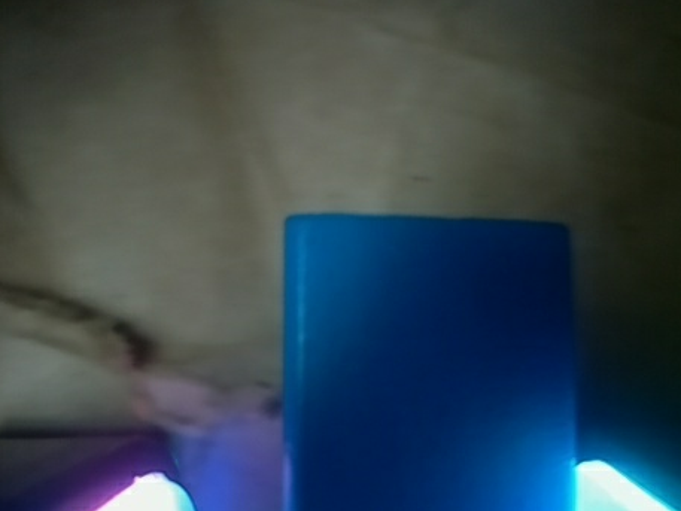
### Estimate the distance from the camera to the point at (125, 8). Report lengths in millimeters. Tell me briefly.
It's 66 mm away.

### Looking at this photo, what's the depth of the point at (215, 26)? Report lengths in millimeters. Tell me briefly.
67 mm, roughly.

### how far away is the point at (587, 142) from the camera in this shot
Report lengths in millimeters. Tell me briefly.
Roughly 66 mm from the viewpoint.

